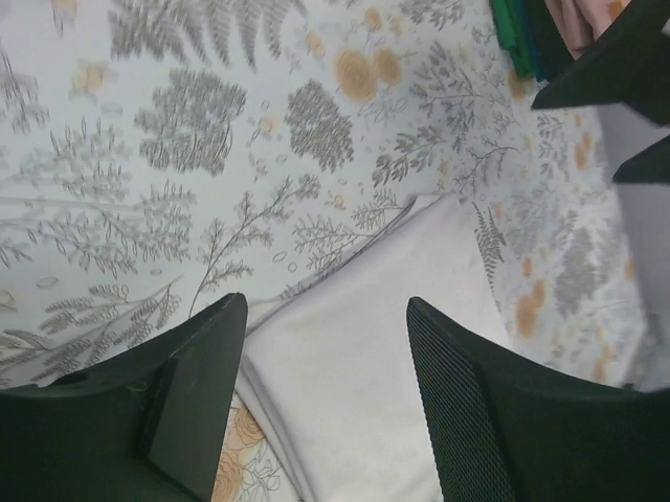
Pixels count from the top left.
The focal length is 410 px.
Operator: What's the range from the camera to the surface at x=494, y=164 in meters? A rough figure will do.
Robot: 0.43
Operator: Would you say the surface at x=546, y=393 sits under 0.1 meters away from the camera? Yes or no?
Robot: Yes.
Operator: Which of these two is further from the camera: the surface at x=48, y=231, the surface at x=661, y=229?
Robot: surface at x=661, y=229
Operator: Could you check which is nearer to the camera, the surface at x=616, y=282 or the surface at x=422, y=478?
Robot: surface at x=422, y=478
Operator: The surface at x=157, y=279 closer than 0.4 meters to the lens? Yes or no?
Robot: Yes.
